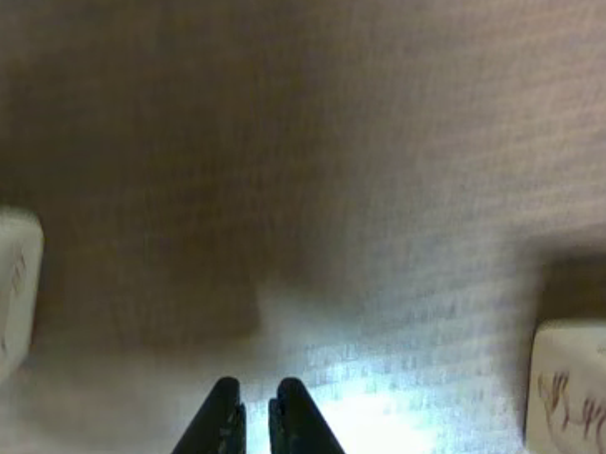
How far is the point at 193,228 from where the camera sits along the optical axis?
0.108m

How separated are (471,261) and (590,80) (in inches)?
1.71

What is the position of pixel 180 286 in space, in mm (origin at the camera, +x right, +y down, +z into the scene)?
(-25, 12, 109)

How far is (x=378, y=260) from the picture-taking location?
0.114m

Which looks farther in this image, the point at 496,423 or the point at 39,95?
the point at 496,423

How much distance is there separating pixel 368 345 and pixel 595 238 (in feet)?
0.172

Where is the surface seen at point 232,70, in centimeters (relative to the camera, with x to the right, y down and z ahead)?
(-1.4, -3.1, 10.4)

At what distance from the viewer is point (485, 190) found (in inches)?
4.50

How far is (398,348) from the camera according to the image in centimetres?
11.7

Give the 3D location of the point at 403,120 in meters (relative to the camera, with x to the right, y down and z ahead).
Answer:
(0.020, -0.021, 0.110)

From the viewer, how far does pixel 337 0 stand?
0.105m

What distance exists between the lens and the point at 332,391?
11.6cm

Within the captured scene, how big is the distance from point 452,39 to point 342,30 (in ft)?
0.072

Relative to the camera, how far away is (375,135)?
11.0 cm

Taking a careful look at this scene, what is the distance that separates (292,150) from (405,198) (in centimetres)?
2.5

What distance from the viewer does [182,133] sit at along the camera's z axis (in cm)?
10.5

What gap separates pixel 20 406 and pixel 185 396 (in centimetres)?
3.4

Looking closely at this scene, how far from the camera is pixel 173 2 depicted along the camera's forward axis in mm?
101

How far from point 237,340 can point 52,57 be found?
0.067 metres
